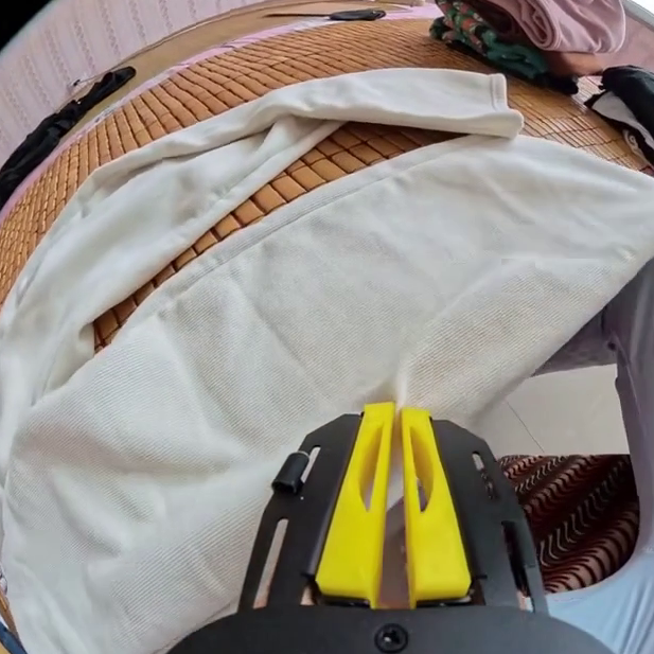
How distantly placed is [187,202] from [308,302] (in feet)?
0.710

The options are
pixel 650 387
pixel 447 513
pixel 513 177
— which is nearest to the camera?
pixel 447 513

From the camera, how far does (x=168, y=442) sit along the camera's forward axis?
211 mm

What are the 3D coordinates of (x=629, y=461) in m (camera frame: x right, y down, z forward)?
(0.434, 0.172, 0.247)

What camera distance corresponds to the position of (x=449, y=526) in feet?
0.191

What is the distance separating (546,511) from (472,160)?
19.96 inches

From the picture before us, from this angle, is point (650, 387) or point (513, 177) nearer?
point (650, 387)

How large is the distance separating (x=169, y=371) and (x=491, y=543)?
0.864 feet

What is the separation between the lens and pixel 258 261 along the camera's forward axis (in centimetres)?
28.5

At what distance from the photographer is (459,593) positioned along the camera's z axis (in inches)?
1.66

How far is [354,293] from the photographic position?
0.262m

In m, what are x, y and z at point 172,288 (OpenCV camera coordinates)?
(-0.151, -0.042, 0.281)

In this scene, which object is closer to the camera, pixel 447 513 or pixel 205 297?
pixel 447 513

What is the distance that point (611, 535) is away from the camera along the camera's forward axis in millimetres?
169

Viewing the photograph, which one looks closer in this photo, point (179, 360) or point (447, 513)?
point (447, 513)

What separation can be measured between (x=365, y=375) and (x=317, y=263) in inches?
4.50

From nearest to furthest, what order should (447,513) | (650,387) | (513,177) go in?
(447,513) < (650,387) < (513,177)

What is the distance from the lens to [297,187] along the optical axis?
0.343 metres

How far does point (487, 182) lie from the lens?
30.9cm

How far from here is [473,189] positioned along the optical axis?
0.308m

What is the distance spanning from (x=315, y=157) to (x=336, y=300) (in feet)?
0.733

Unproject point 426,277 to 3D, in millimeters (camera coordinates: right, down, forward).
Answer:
(88, -48, 263)

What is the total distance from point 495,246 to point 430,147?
177 mm
